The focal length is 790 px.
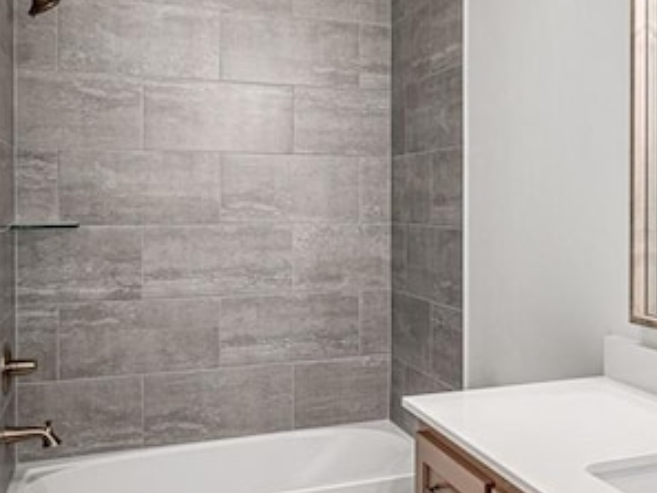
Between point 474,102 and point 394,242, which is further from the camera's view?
point 394,242

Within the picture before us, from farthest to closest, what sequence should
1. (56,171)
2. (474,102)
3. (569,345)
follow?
(56,171), (474,102), (569,345)

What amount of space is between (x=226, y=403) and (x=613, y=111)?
2056 mm

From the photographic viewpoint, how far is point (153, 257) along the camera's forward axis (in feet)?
10.5

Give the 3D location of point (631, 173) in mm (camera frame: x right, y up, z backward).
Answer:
(693, 167, -1725)

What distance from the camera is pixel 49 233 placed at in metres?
3.10

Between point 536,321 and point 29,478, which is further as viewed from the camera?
point 29,478

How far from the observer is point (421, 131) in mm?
3047

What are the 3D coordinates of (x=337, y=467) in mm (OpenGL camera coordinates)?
(48, -901, -3299)

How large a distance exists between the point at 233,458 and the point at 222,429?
124 mm

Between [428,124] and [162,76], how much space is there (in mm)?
1043

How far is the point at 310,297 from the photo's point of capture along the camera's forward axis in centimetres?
335

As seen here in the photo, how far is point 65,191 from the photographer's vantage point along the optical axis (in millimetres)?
3093

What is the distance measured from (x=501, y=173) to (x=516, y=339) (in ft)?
1.69

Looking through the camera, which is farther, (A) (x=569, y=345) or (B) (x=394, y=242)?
(B) (x=394, y=242)

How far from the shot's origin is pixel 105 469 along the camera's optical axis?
3099mm

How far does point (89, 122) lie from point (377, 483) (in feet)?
5.56

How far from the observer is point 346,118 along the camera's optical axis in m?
3.35

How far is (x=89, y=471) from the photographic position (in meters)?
3.07

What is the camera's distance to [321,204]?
3.34 m

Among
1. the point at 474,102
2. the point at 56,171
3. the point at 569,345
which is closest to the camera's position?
the point at 569,345

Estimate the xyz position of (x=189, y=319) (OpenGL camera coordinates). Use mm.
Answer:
(-531, -283, -3243)

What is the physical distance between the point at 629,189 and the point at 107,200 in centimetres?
206
